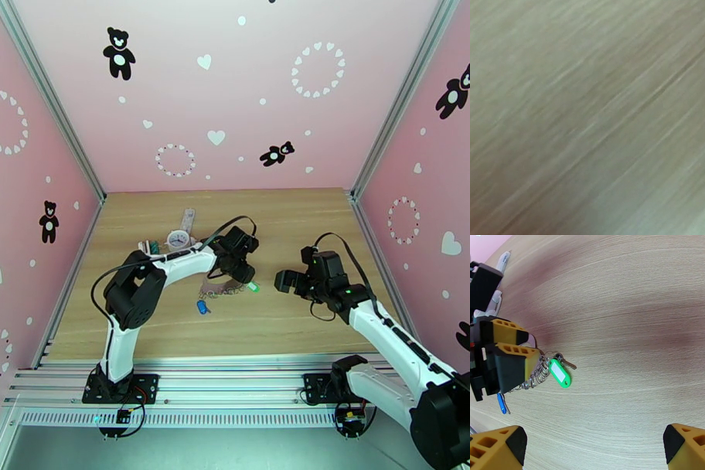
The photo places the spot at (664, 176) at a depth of 12.4 cm.
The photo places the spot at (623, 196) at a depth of 12.0 cm.
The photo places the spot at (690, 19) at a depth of 13.6 cm.
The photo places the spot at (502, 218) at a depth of 11.0 cm.
